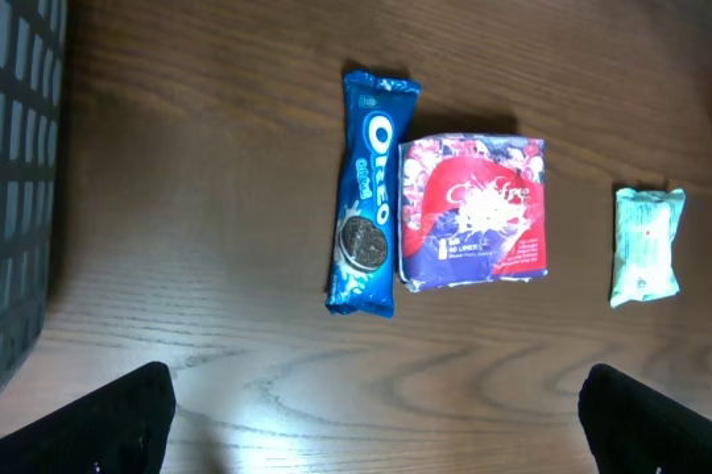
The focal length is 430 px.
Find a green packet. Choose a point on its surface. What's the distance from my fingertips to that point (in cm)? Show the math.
Where the fingertips would meet: at (369, 389), depth: about 9.5 cm
Green packet: at (650, 210), depth: about 45.6 cm
Forward = object depth - fingertip depth = 45.6 - 9.5 = 36.1 cm
Right of the fingertips: about 29.8 cm
Down from the fingertips: about -6.4 cm
Distance = sqrt(forward^2 + right^2 + down^2) = sqrt(36.1^2 + 29.8^2 + (-6.4)^2) = 47.2 cm
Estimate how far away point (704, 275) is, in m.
0.526
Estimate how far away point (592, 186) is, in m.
0.452
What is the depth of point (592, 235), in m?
0.459
